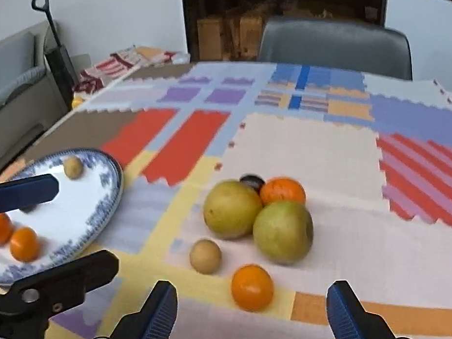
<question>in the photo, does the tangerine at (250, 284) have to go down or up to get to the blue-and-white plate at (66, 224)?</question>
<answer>up</answer>
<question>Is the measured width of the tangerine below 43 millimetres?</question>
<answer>yes</answer>
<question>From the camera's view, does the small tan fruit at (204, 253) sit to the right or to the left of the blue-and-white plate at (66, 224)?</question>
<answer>right</answer>
